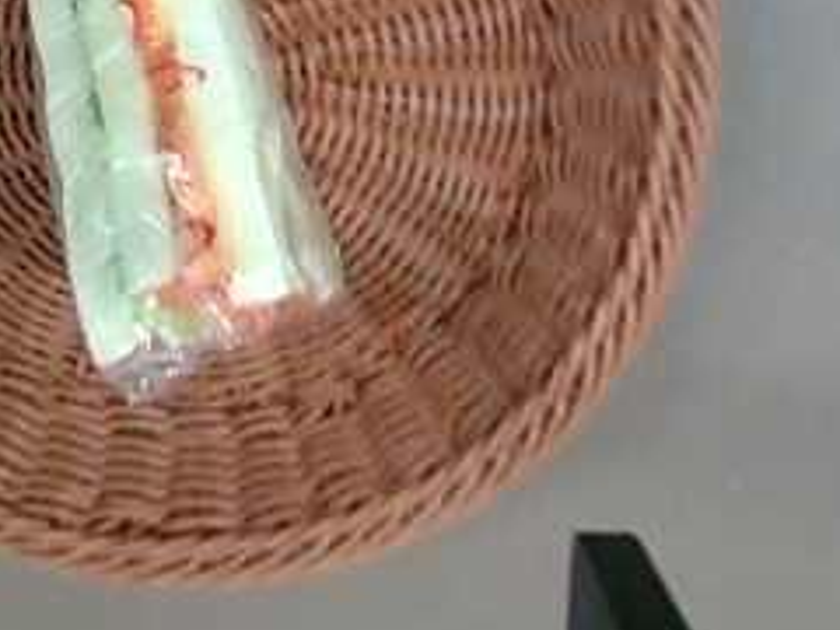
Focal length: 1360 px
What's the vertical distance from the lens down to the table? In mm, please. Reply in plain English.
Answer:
The camera is at 414 millimeters.
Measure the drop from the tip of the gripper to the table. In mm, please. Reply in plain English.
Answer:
The drop is 267 millimeters.
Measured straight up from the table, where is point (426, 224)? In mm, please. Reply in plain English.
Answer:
Its height is 17 millimeters.
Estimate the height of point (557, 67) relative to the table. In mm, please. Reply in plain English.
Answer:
Its height is 15 millimeters.
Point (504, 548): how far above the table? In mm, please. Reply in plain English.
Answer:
It's 0 millimeters up.
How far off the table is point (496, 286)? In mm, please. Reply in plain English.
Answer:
It's 19 millimeters up.
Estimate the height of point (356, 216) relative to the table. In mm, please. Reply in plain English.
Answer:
Its height is 19 millimeters.
